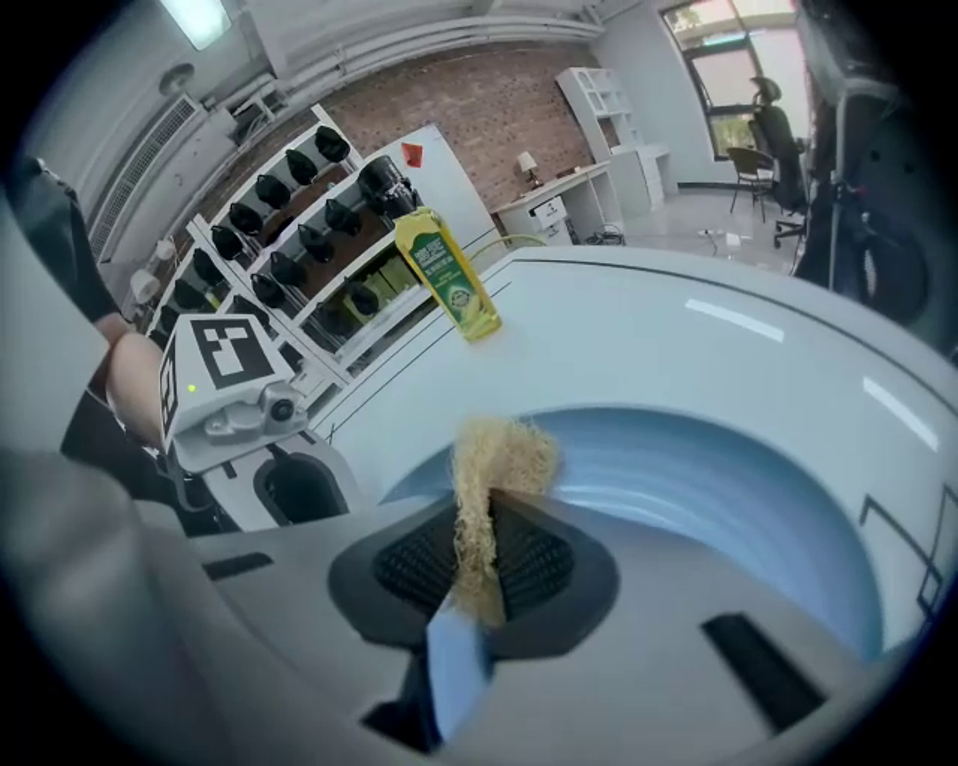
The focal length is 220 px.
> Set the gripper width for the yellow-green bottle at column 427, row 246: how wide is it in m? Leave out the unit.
0.047
